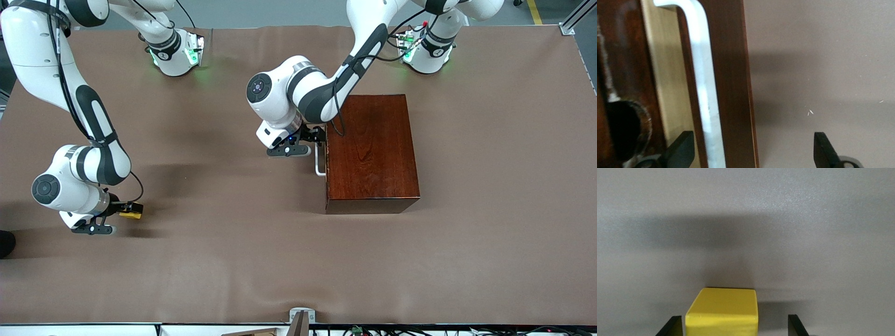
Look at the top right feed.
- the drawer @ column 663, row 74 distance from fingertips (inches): 3.4
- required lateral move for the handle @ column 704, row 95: left
